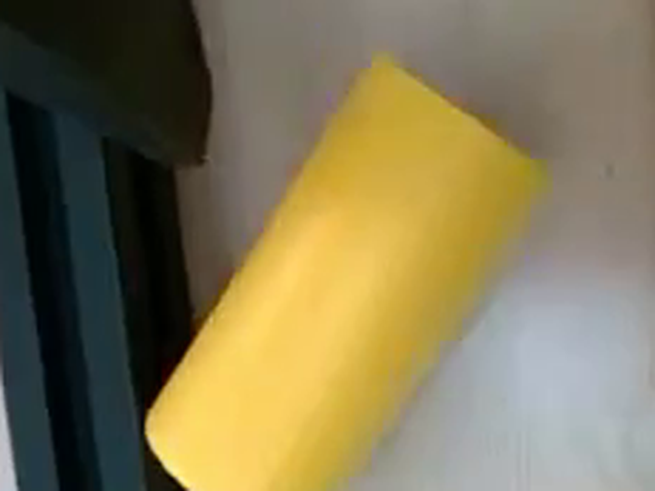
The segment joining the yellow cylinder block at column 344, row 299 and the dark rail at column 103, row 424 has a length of 4 cm.
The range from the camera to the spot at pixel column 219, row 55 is 15 cm.
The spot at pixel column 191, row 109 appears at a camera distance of 11 cm.
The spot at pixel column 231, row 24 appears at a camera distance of 15 cm.
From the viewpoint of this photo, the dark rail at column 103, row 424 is 13 cm away.
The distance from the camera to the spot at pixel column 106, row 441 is 13 cm.
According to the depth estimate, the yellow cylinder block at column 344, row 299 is 11 cm from the camera.
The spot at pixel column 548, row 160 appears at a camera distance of 14 cm.
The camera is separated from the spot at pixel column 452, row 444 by 14 cm.
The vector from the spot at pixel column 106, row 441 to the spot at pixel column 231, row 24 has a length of 6 cm.
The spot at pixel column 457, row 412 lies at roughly 14 cm from the camera.
